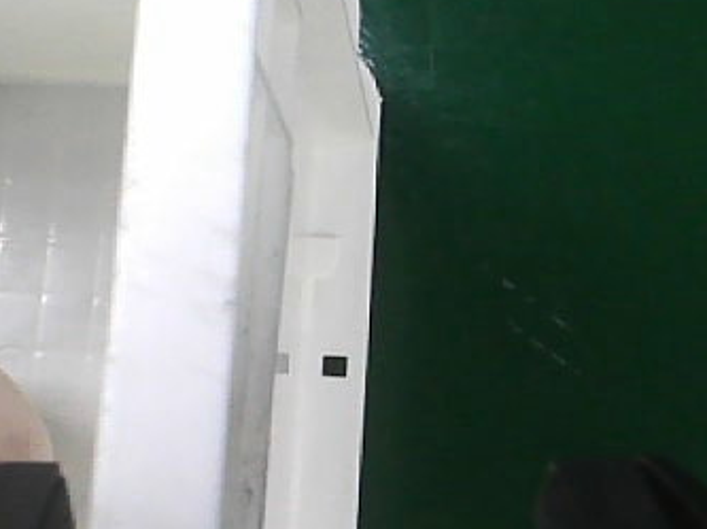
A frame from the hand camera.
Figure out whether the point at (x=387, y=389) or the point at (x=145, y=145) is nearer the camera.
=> The point at (x=145, y=145).
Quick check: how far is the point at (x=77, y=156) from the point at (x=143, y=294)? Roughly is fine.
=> 246 mm.
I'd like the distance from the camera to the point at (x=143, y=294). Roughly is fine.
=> 116 mm.
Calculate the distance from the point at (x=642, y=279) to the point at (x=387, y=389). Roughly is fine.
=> 85 mm.
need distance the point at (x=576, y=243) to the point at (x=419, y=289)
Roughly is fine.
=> 51 mm.
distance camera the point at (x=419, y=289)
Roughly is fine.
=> 335 mm.
